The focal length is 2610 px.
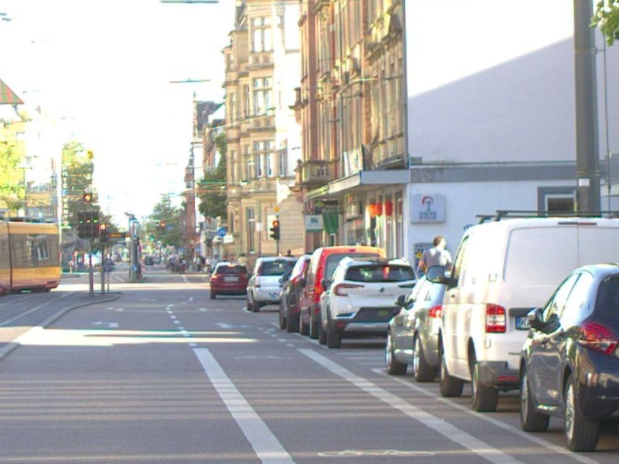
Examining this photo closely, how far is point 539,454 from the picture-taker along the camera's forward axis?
20300mm

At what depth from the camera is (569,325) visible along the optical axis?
876 inches

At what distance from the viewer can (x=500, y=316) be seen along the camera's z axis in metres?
26.0

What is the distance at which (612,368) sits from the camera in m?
20.0

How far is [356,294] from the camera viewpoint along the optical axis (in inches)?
1760

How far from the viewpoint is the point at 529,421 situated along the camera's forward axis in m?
24.4

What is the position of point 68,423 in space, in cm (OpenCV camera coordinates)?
(-225, 177, 2423)

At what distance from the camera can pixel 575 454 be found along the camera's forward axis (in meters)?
20.2

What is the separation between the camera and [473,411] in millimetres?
25885

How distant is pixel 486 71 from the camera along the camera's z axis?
2985 inches
